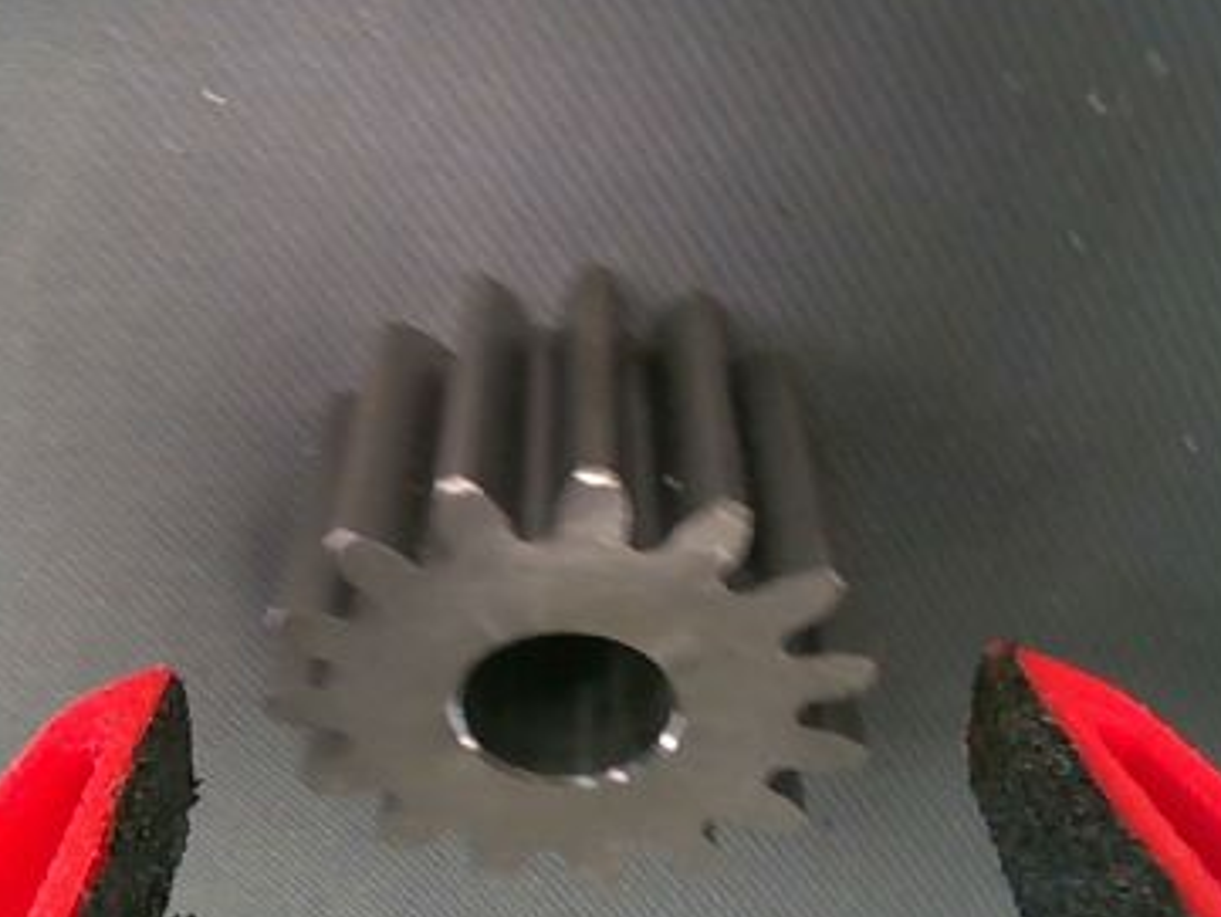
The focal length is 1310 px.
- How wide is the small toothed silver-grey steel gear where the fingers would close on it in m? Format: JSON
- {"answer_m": 0.035}
